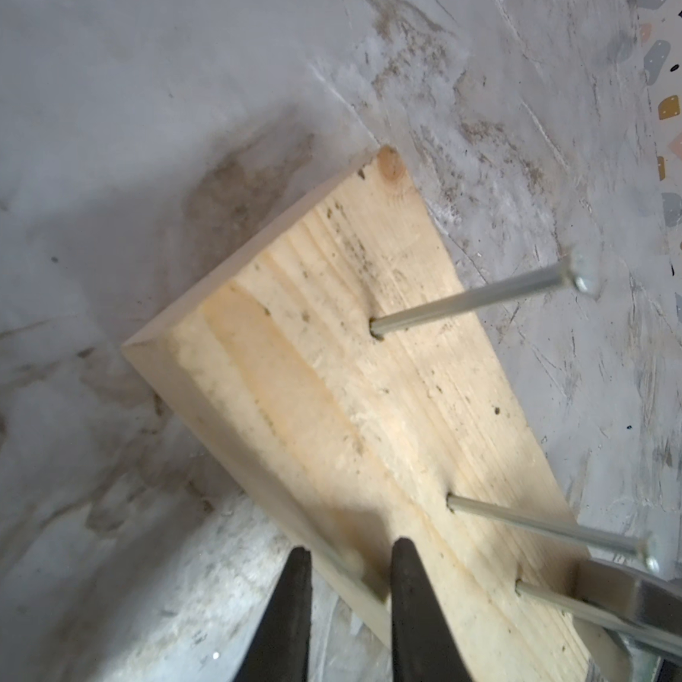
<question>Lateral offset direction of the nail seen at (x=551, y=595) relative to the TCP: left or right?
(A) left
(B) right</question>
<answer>B</answer>
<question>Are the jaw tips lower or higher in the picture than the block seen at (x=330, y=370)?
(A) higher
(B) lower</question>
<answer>B</answer>
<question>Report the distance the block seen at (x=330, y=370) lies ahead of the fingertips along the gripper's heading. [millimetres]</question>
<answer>13mm</answer>
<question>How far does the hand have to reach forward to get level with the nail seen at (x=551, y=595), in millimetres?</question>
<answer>19mm</answer>
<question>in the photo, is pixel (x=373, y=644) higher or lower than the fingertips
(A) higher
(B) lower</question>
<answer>B</answer>
